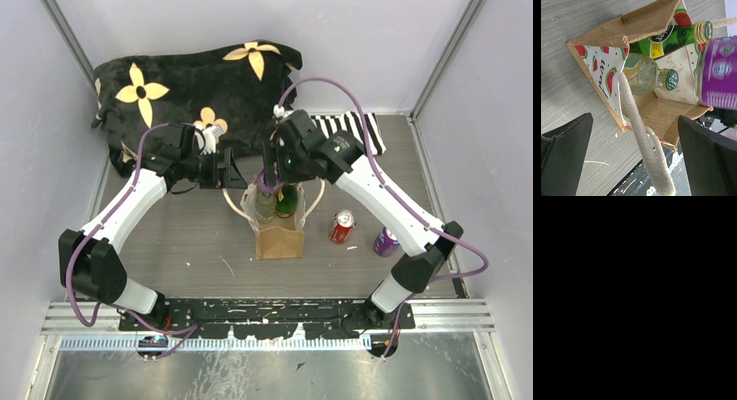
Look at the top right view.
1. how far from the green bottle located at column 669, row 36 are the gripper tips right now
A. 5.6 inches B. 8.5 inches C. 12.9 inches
A. 5.6 inches
